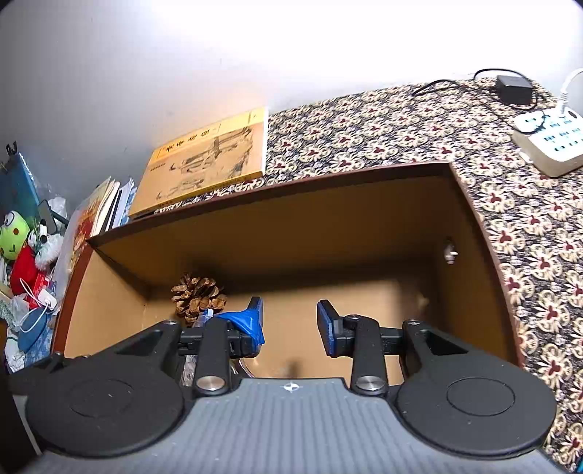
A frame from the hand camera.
How far from the camera would you say the spot at column 194, row 257 is?
Answer:
234 mm from the camera.
The spot at column 72, row 340 or the spot at column 506, row 142: which one is nearer the camera?
Answer:
That would be the spot at column 72, row 340.
I want to know how far the spot at column 425, row 120 is from the spot at column 72, row 340.
Answer:
Close to 496 mm.
Distance between the spot at column 315, row 365 and the spot at column 506, row 142 please
Answer:
roughly 362 mm
Tell me the distance from the camera to the spot at column 425, row 120.
Answer:
About 331 mm from the camera.
Quick one: depth of the spot at column 278, row 253?
Answer:
Depth: 227 mm.
